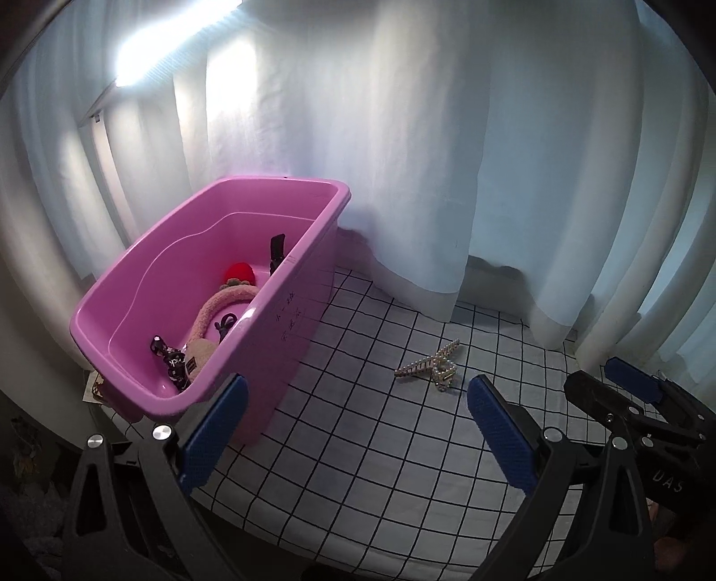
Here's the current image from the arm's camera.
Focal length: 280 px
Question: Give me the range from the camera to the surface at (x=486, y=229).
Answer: About 14.8in.

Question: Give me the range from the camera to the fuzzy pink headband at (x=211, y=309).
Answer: About 16.4in.

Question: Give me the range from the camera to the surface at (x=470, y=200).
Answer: About 11.2in.

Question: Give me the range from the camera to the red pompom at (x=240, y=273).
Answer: About 18.3in.

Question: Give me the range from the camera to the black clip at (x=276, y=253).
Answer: About 17.0in.

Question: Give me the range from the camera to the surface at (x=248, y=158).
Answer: About 14.6in.

